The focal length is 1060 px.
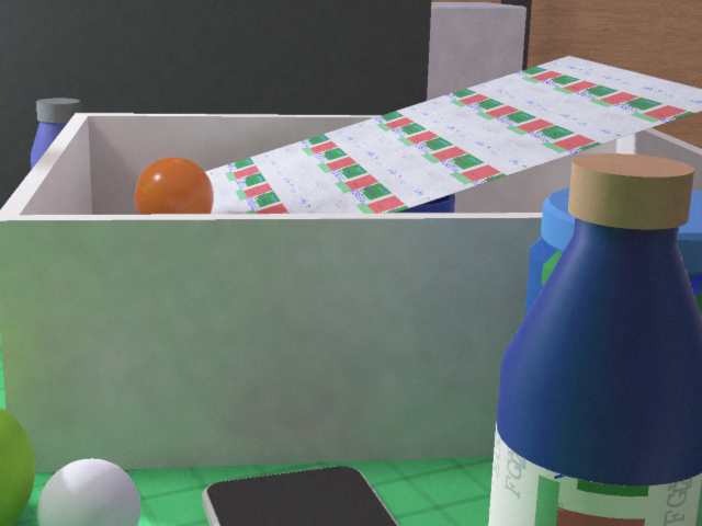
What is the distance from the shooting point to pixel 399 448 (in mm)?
509

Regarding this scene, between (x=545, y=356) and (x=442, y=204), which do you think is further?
(x=442, y=204)

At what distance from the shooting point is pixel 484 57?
272.8cm

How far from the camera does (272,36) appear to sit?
105.0cm

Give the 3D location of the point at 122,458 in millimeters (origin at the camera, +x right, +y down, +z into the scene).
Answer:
(-106, 91, 492)

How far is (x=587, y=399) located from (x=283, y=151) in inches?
18.36

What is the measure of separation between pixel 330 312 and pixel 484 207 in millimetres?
326

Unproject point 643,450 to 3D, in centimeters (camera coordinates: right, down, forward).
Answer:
(7.1, 4.6, 25.9)

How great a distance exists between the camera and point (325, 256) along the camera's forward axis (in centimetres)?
47.7

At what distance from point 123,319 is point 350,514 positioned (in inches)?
5.21

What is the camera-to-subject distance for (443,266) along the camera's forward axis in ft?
1.592

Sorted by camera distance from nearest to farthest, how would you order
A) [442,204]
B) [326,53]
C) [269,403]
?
[269,403] → [442,204] → [326,53]

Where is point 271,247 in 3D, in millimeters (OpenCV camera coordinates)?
(-35, -7, 472)

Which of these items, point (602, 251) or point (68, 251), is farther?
point (68, 251)

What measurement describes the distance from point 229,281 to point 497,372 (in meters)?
0.135

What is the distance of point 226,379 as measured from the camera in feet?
1.600

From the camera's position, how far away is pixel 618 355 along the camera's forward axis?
25.9 cm

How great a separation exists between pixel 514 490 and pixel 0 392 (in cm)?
37.5

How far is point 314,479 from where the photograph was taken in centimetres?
47.3

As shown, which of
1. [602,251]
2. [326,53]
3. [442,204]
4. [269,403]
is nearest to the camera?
[602,251]

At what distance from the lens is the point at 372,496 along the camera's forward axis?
1.506ft

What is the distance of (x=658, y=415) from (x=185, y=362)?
27.1cm
